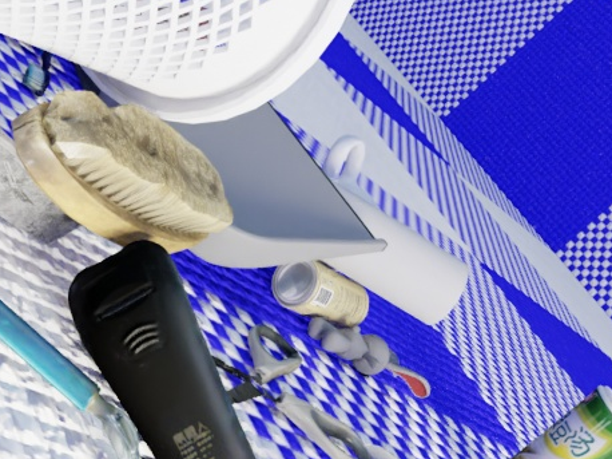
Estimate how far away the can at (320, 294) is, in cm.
87.2
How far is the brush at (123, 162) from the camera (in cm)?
59.6
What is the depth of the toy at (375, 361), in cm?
86.8
